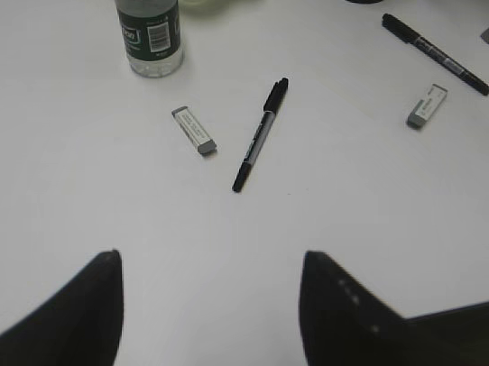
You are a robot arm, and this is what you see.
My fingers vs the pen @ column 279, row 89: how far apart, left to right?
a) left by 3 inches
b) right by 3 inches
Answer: b
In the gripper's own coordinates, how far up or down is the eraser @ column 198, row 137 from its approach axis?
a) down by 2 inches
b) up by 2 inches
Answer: a
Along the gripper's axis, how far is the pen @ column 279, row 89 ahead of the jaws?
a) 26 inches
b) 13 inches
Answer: b
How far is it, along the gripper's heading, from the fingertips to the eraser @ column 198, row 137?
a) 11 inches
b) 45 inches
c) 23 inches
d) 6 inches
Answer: a
